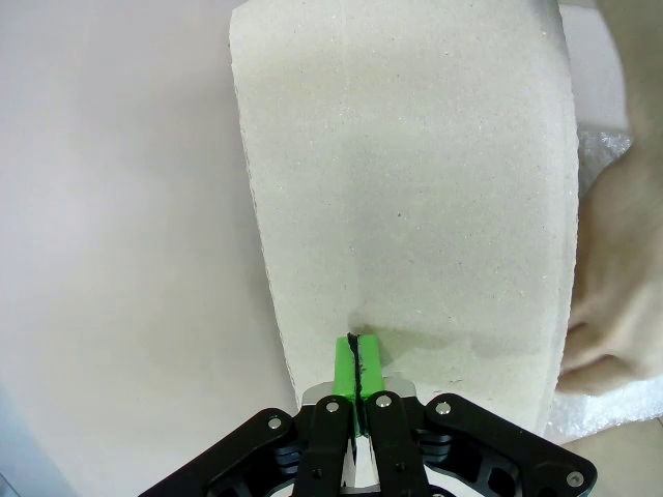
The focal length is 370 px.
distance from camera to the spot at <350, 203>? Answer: Its depth is about 0.146 m.
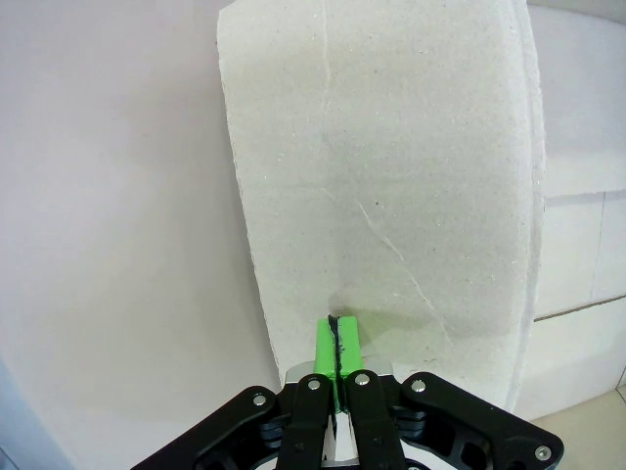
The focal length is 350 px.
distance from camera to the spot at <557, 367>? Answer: Its depth is about 0.248 m.
